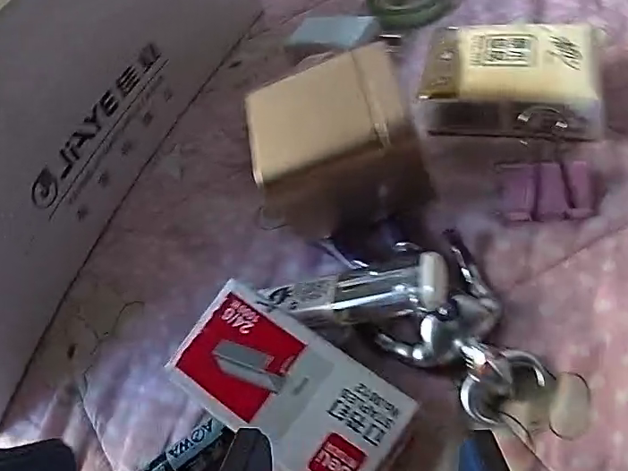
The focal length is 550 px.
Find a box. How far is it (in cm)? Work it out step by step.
Location: (330, 419)
Endpoints: (193, 329), (387, 461)
Size in the image = sqrt((387 - 193)^2 + (461 - 329)^2) = 235 px
Real size: about 7.0 cm
Distance from the camera = focal length * real size / size in the image = 550 * 7.0 / 235 = 16.4 cm
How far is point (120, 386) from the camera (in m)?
0.206
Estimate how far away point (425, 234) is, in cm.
20.4
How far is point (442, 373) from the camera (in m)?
0.175
